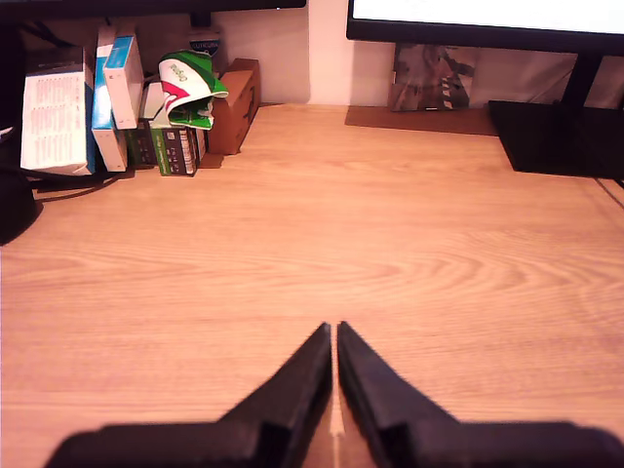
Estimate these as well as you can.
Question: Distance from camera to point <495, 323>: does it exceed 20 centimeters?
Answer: Yes.

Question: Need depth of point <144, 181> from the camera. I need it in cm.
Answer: About 41.4 centimeters.

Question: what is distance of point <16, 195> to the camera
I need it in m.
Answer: About 0.338 meters.

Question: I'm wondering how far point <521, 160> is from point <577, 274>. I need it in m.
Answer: About 0.175 meters.

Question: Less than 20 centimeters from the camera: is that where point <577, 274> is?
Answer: No.

